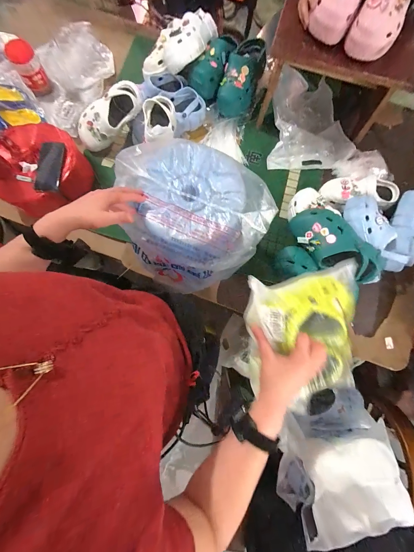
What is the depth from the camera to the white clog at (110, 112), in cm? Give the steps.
Edge pixels: (137, 85), (82, 145)
True size across the line of sight: about 27.3 cm
Size in pixels = sqrt((137 - 82)^2 + (145 - 85)^2) = 81 px
Focal length: about 230 px
Distance from the camera = focal length * true size / size in pixels = 230 * 27.3 / 81 = 77.5 cm
